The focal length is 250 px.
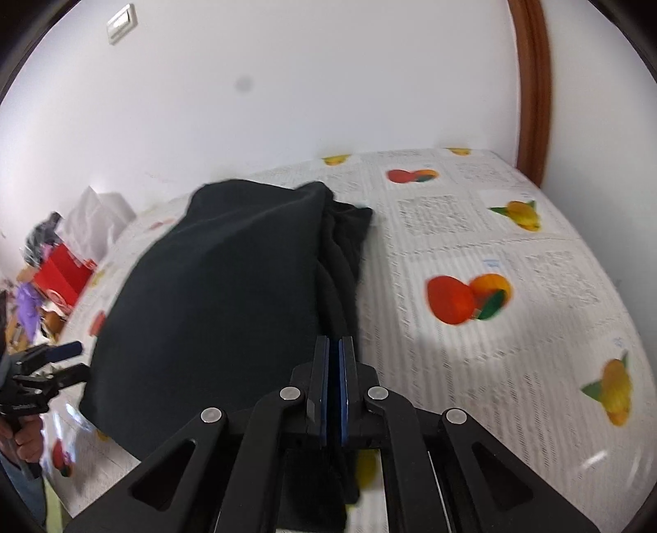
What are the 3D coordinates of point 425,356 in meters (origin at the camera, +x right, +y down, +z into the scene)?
(0.070, 0.057, 0.173)

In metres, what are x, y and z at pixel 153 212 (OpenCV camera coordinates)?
(-0.436, -0.165, 0.487)

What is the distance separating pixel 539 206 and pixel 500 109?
268 mm

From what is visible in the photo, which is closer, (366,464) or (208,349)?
(366,464)

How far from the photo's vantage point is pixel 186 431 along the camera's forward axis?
0.05 m

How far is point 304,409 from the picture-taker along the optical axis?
7.3 centimetres

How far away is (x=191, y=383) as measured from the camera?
0.438 feet

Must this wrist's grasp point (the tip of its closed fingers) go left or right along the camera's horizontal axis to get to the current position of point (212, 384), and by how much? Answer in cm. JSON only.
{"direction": "left", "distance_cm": 7.5}

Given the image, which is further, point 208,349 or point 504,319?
point 504,319

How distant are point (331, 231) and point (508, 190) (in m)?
0.29

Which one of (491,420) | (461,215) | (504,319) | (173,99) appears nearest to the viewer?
(491,420)

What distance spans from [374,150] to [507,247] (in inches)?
12.93

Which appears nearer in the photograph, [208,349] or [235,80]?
[208,349]

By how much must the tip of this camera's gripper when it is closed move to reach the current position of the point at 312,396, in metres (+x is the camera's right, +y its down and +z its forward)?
(-0.007, 0.001, -0.054)

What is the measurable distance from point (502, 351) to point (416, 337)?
7.2 centimetres

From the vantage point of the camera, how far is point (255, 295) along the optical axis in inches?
6.65

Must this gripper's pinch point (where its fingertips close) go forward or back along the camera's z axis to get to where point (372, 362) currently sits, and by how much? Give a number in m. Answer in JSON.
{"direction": "forward", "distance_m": 0.050}

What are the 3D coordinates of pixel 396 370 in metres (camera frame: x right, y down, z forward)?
(0.047, 0.065, 0.171)

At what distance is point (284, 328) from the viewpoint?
15.4cm

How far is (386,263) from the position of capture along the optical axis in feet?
0.80

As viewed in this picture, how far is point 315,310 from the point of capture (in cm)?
16.3

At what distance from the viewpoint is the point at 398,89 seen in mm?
350

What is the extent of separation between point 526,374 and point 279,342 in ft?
0.60

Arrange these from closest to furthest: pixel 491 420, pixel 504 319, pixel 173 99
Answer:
pixel 491 420 → pixel 504 319 → pixel 173 99

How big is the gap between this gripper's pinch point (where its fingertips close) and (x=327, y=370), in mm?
40

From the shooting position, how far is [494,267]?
0.697ft

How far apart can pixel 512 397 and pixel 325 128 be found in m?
0.48
